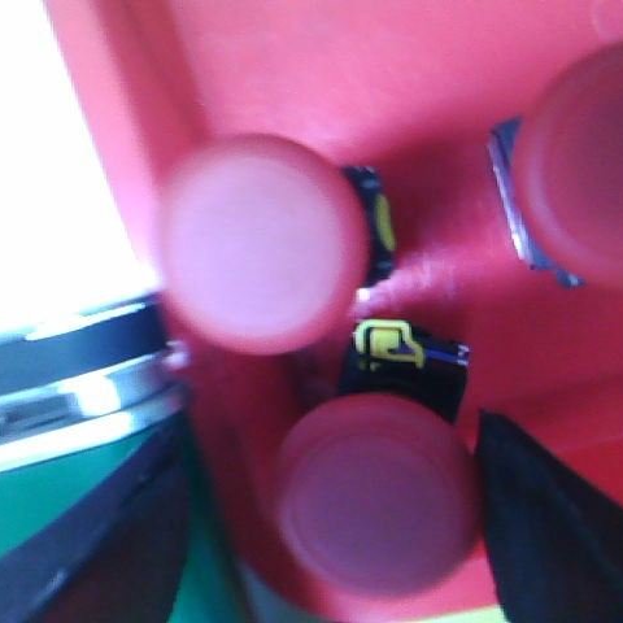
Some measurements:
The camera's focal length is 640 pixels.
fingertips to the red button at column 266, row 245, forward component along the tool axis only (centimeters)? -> 0.6
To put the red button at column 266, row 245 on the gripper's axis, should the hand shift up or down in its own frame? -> up
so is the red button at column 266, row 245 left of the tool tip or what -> Yes
